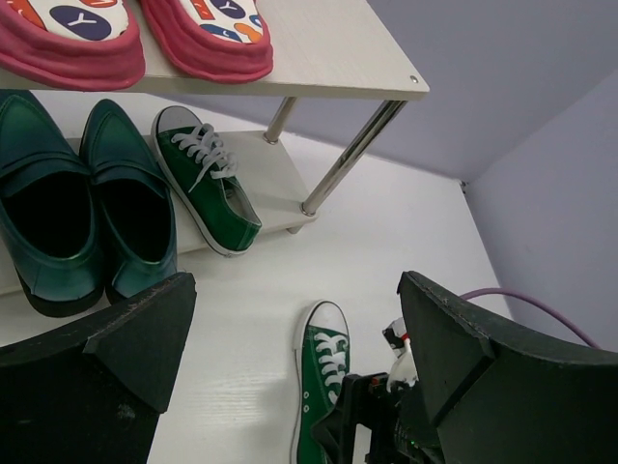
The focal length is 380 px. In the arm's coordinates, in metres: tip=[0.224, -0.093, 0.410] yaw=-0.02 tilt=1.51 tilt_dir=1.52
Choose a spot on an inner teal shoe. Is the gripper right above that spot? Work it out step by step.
Inner teal shoe: at (131, 192)
Going straight down, the gripper lands at: (155, 428)
Error right in the image ~ -0.093 m
Error up in the image ~ 0.215 m
Image right, in the arm's axes = (cos(yaw), sin(yaw)) = (cos(-0.02), sin(-0.02)) = (1.000, -0.020)
Image up, in the arm's axes = (-sin(yaw), cos(yaw)) = (0.020, 1.000)
Move = error right * image right + error up * image up = -0.093 * (1.000, -0.020) + 0.215 * (0.020, 1.000) = (-0.089, 0.217) m
Goal = tip + move = (0.224, -0.093) + (-0.089, 0.217) = (0.135, 0.124) m
Distance to move = sqrt((-0.089)**2 + 0.217**2) = 0.235 m
Lined up (within 0.02 m)? 0.235 >= 0.02, so no
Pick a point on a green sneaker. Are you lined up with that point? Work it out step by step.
Green sneaker: at (198, 168)
Going straight down, the gripper lands at: (155, 428)
Error right in the image ~ -0.028 m (as if seen from straight overhead; perspective puts the point's pixel right of the landing spot)
Error up in the image ~ 0.302 m
Image right, in the arm's axes = (cos(yaw), sin(yaw)) = (cos(-0.02), sin(-0.02)) = (1.000, -0.020)
Image up, in the arm's axes = (-sin(yaw), cos(yaw)) = (0.020, 1.000)
Move = error right * image right + error up * image up = -0.028 * (1.000, -0.020) + 0.302 * (0.020, 1.000) = (-0.022, 0.303) m
Goal = tip + move = (0.224, -0.093) + (-0.022, 0.303) = (0.202, 0.210) m
Distance to move = sqrt((-0.022)**2 + 0.303**2) = 0.304 m
Lined up (within 0.02 m)? 0.304 >= 0.02, so no
